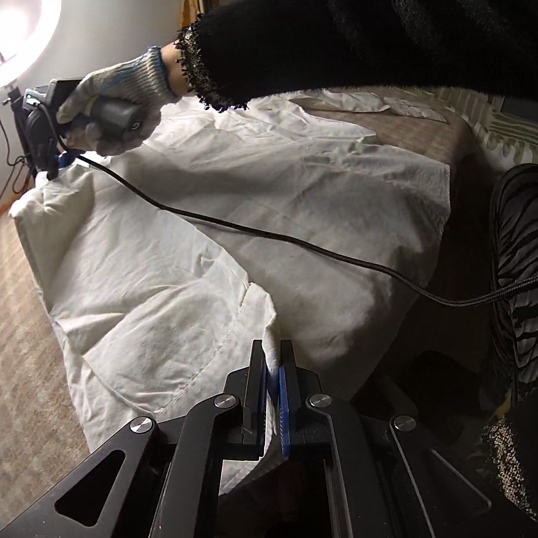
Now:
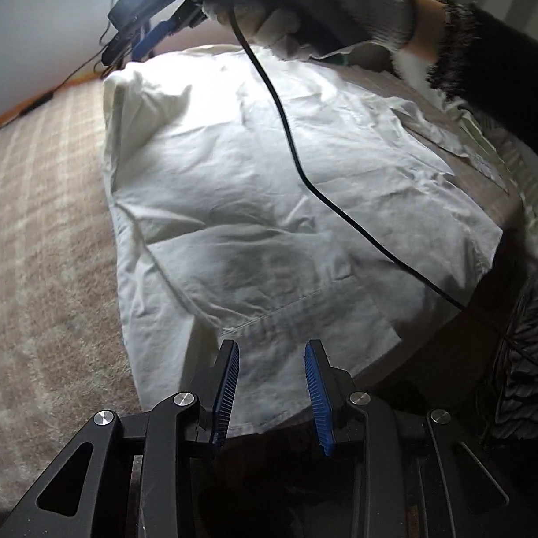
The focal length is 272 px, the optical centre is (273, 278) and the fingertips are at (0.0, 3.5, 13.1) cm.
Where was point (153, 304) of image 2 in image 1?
[97, 406]
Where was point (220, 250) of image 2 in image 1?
[131, 338]
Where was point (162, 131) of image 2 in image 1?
[78, 232]
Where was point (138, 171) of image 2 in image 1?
[63, 284]
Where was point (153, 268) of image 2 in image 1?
[91, 374]
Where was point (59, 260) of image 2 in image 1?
[32, 385]
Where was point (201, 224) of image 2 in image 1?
[118, 316]
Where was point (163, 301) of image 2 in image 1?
[105, 400]
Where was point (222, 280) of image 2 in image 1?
[139, 367]
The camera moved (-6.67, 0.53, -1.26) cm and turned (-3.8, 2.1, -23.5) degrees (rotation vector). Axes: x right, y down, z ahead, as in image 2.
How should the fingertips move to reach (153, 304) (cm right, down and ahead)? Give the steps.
Match in image 1: (97, 406)
Lens distortion: too large to triangulate
Depth ~ 13.5 cm
Right of the camera ~ -6.5 cm
Down from the camera ~ 1.4 cm
Offset = (right, down, depth) - fingertips = (-6.5, 1.4, 13.5) - (0.0, 3.5, 13.1) = (-6.5, -2.1, 0.4) cm
Between the fingers? no
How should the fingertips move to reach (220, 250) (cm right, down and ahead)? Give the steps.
Match in image 1: (131, 338)
Lens distortion: too large to triangulate
Depth ~ 16.7 cm
Right of the camera = (x - centre x) * depth / focal length = (220 - 273) * 16.7 / 272 = -3.3 cm
Down from the camera = (y - centre y) * depth / focal length = (250 - 278) * 16.7 / 272 = -1.7 cm
Offset = (right, down, depth) - fingertips = (-3.3, -1.7, 16.7) - (0.0, 3.5, 13.1) = (-3.3, -5.2, 3.6) cm
Between the fingers? no
